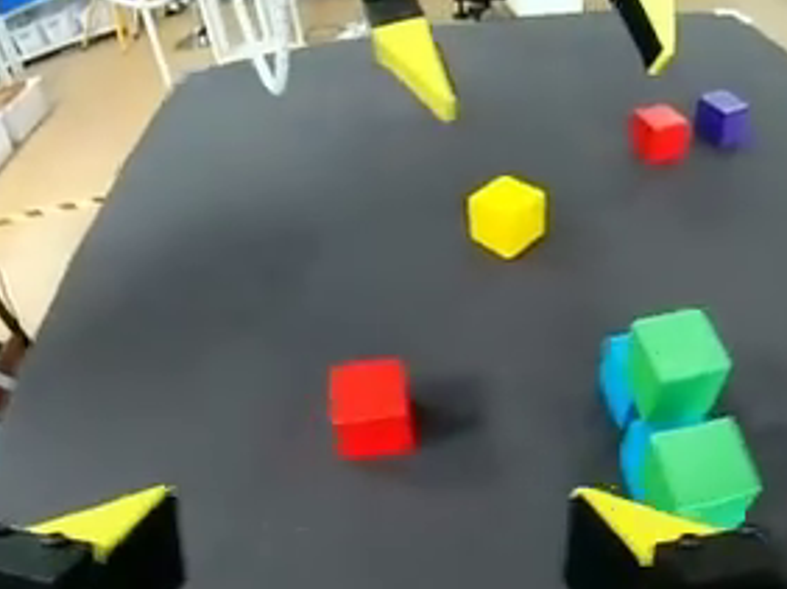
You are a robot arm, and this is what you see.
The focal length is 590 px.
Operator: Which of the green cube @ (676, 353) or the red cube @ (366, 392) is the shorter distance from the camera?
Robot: The green cube
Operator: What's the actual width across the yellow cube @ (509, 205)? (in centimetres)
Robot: 4.3 centimetres
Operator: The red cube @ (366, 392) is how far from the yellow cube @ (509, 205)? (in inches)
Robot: 5.5 inches
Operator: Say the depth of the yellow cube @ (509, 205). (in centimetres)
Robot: 31.6 centimetres
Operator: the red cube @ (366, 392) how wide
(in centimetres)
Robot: 3.1 centimetres
